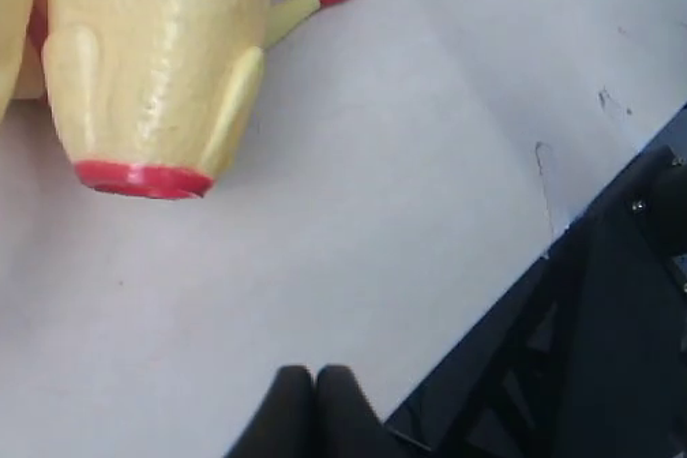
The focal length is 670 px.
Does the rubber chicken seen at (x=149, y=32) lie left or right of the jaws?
left

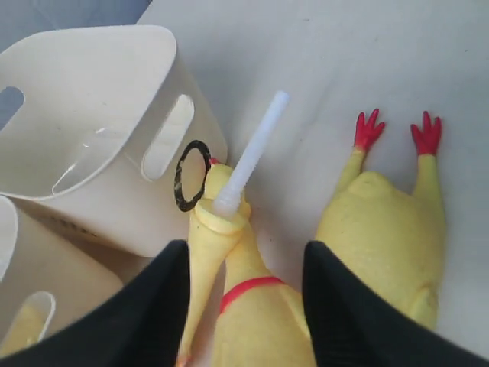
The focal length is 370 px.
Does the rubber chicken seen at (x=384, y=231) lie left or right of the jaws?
right

